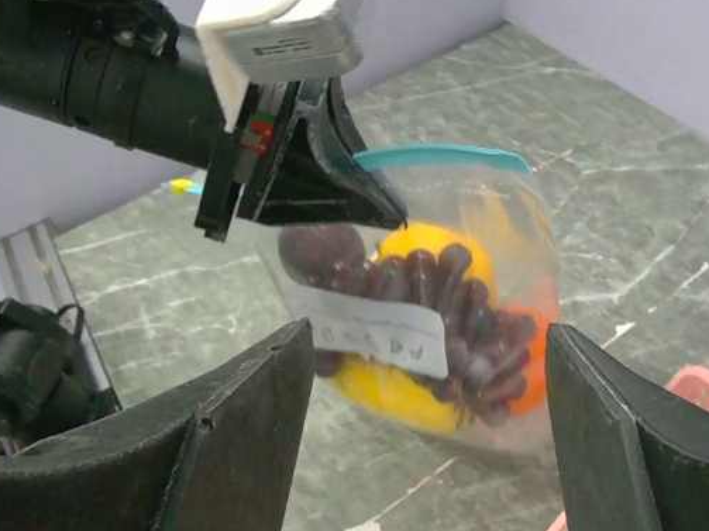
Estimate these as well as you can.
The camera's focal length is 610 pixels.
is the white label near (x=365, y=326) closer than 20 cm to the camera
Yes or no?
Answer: No
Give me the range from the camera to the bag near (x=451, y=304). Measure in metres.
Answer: 0.339 m
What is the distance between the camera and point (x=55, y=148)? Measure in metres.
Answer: 0.753 m
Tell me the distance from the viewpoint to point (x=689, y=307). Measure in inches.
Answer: 21.6 in
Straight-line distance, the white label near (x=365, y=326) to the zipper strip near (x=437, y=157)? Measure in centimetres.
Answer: 12.1 cm
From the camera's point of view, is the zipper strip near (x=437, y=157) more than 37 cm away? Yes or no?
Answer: No
